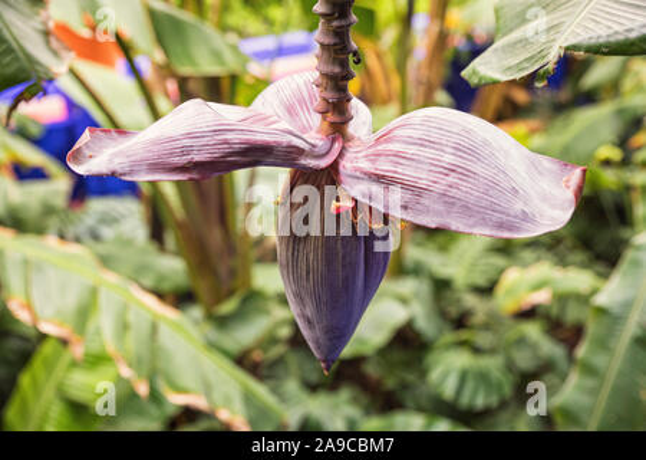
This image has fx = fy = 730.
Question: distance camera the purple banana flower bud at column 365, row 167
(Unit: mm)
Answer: 570 mm

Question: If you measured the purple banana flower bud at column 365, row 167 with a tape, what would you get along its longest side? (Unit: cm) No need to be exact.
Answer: 39 cm

